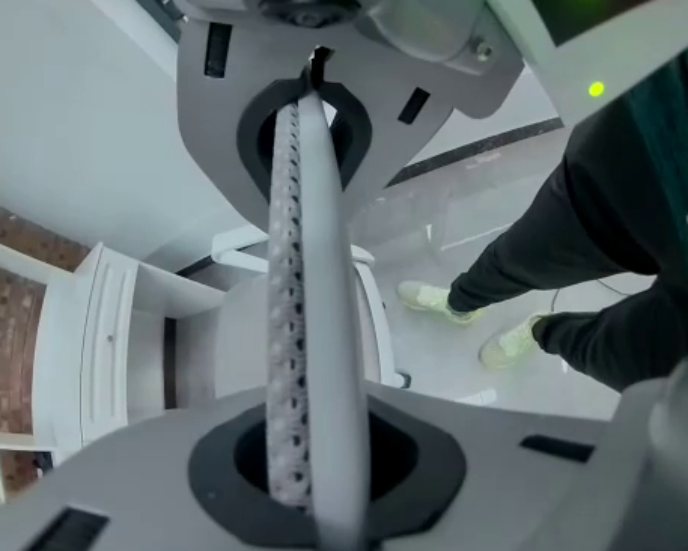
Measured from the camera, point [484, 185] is 93 centimetres away.
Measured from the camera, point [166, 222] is 90 centimetres away.
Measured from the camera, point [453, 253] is 90 centimetres away.
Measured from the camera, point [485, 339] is 77 centimetres away.
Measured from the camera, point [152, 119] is 47 centimetres away.
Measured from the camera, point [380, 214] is 104 centimetres away.
